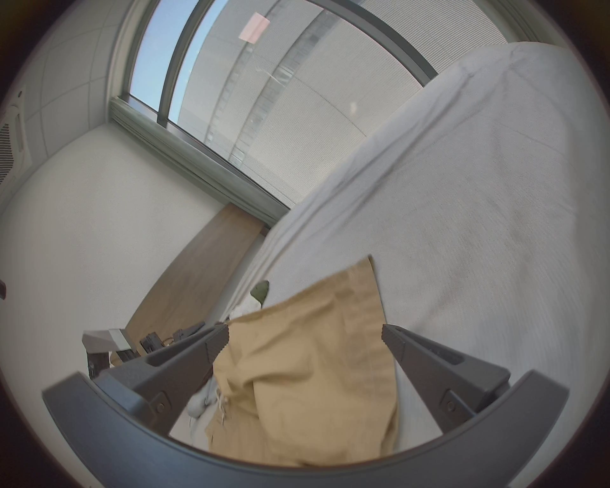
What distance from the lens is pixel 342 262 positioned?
280 millimetres

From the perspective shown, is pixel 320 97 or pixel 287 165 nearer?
pixel 320 97

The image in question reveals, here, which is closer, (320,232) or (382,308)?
(382,308)

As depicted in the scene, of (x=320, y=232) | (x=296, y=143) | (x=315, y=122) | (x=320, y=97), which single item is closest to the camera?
(x=320, y=232)

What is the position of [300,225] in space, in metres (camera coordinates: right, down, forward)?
(-0.017, -0.080, 0.687)

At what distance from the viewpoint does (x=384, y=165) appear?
0.364 m

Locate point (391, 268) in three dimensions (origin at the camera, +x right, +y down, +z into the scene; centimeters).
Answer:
(10.4, 2.9, 18.3)

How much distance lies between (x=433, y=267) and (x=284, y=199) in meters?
1.343

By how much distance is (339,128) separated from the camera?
2.959 feet

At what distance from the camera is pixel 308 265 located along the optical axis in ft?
1.272

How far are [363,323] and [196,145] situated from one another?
5.664 feet

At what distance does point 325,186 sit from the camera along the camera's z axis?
77.7 cm

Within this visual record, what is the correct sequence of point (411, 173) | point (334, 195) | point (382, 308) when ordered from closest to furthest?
1. point (382, 308)
2. point (411, 173)
3. point (334, 195)

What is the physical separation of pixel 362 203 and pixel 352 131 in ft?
2.776

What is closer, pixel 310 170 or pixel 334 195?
pixel 334 195

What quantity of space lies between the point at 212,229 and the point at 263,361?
1237mm

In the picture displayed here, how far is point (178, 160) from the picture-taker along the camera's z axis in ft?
3.708

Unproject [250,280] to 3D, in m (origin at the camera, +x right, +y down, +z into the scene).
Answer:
(-0.287, 0.189, 0.846)

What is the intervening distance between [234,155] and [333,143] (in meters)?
0.820

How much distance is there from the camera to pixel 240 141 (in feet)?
3.698

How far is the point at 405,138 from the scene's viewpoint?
347 millimetres

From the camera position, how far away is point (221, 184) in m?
1.236

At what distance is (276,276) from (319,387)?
0.411 metres
